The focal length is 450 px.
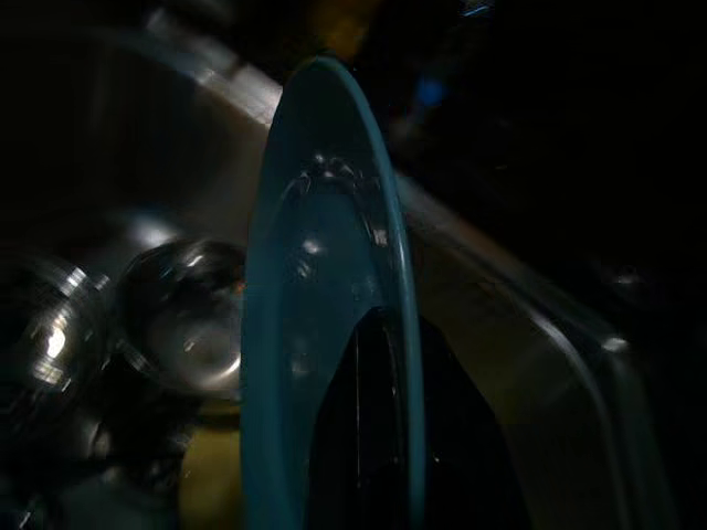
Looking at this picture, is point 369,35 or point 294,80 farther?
point 369,35

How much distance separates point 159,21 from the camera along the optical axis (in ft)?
1.246

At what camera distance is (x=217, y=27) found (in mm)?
393

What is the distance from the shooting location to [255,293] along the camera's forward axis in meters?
0.207

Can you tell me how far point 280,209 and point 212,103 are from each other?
0.767ft

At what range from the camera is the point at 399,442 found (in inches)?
2.65

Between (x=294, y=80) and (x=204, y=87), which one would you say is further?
(x=204, y=87)

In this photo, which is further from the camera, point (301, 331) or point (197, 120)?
point (197, 120)

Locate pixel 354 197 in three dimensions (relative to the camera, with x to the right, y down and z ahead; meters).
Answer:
(0.000, -0.019, 0.137)

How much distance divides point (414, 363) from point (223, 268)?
0.357 m

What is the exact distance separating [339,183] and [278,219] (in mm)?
59

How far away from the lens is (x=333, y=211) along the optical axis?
15.3 centimetres

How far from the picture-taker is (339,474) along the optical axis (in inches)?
2.59

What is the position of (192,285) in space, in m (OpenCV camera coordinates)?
(-0.141, 0.024, 0.391)

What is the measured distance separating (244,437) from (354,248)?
10.7cm

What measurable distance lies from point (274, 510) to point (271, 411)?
3.7 centimetres

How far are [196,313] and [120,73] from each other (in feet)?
0.686

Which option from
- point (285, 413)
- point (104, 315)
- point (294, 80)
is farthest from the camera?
point (104, 315)

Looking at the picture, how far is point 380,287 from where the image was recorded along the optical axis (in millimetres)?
119

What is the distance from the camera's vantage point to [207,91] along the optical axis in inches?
14.96

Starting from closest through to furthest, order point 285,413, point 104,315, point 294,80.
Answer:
1. point 294,80
2. point 285,413
3. point 104,315

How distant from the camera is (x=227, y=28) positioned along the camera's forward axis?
0.396 metres

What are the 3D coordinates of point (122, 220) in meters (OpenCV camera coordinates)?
(-0.225, -0.036, 0.433)
